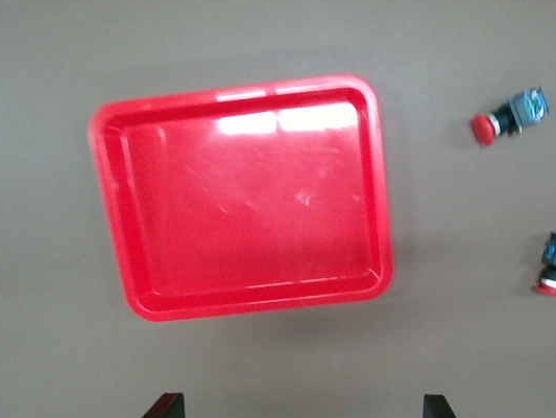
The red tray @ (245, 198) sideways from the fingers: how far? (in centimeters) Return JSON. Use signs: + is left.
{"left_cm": 9.5}

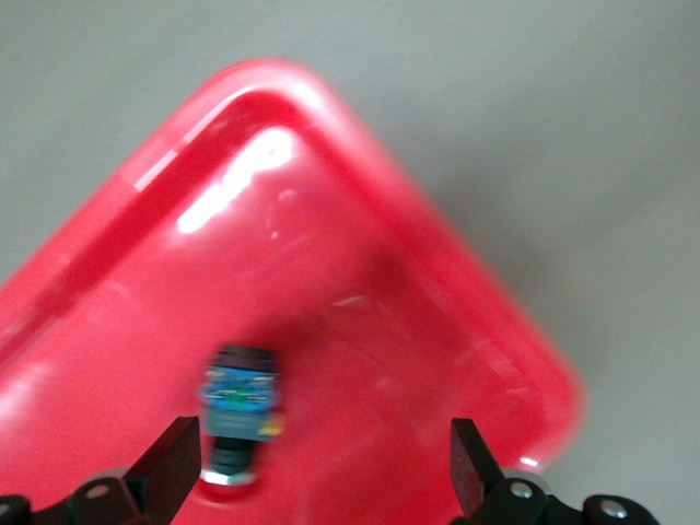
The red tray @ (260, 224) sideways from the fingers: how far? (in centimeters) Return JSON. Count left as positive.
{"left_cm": 3.7}

